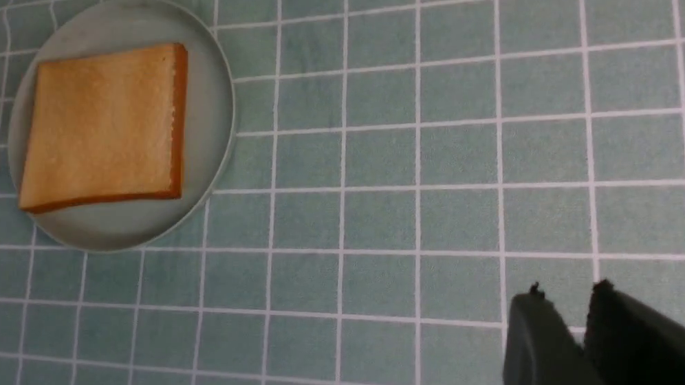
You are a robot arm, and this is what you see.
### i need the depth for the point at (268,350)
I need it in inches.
Approximately 15.5 in

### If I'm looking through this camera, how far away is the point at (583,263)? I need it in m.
Approximately 0.346 m

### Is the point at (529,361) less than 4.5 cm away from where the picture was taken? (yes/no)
No

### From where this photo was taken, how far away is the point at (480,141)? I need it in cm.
Approximately 37.5 cm

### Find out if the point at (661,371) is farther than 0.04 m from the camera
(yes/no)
Yes

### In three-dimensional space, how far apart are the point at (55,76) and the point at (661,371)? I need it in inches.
Approximately 17.8 in

